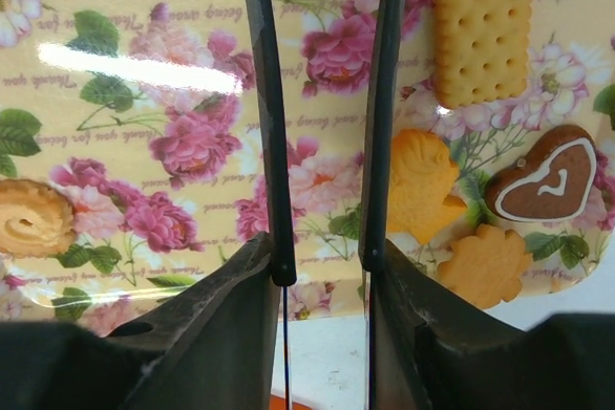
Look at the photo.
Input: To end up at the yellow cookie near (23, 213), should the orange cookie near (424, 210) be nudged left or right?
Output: Left.
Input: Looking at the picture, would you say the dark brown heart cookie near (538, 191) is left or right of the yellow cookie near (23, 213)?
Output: Right.
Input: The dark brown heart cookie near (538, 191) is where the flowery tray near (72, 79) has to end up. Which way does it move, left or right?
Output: Right.
